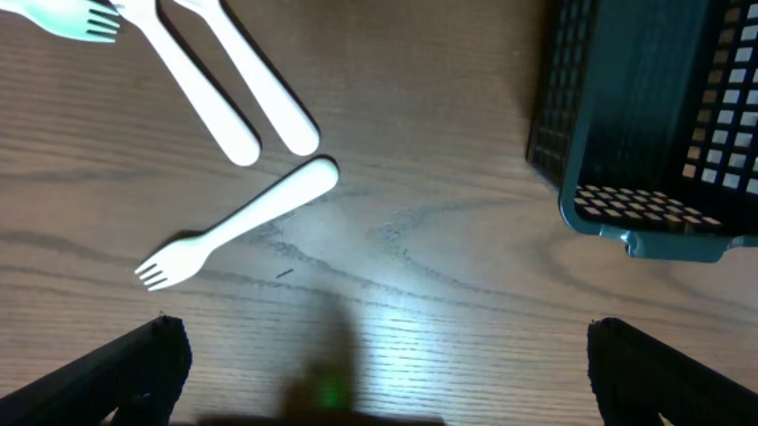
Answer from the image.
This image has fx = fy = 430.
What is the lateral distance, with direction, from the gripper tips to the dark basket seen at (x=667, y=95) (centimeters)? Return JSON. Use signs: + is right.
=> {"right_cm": 19.5}
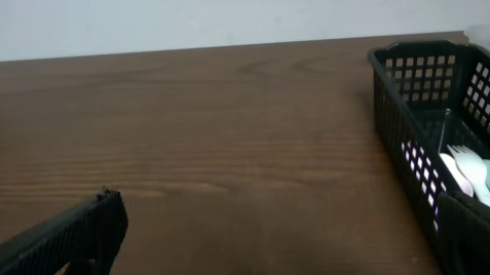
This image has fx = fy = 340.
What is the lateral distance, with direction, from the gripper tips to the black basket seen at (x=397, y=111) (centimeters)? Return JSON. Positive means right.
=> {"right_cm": 10.9}
